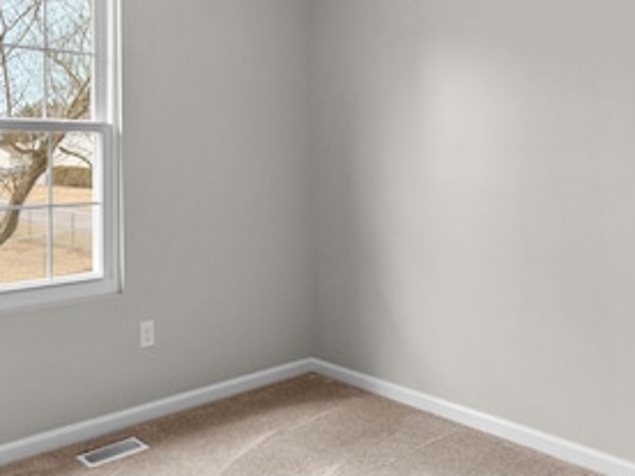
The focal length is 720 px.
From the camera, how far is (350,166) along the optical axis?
4.00 metres

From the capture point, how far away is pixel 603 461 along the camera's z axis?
3.19 m

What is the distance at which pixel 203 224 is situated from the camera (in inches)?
144

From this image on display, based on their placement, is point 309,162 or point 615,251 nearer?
point 615,251

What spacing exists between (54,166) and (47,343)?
0.78 metres

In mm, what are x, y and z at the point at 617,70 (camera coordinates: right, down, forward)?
(1176, -681, 2999)

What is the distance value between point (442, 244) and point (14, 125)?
2095 millimetres

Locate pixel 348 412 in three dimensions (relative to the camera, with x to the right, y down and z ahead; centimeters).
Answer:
(13, 84, 370)

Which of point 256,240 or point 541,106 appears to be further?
point 256,240

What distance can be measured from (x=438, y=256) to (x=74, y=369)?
1813mm

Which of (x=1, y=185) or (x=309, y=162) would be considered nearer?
(x=1, y=185)

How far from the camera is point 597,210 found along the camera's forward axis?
3.12 meters

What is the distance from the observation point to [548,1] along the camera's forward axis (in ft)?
10.3

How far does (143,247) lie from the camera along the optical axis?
3.41 m

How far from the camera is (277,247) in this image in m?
4.07

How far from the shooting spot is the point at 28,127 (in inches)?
116

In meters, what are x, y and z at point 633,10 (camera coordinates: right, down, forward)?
(1.22, -0.90, 2.92)

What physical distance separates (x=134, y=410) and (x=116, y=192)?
1.04 metres

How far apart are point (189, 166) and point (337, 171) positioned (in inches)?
35.8

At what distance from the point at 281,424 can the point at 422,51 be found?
1.94 m

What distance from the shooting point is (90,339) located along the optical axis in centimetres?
324
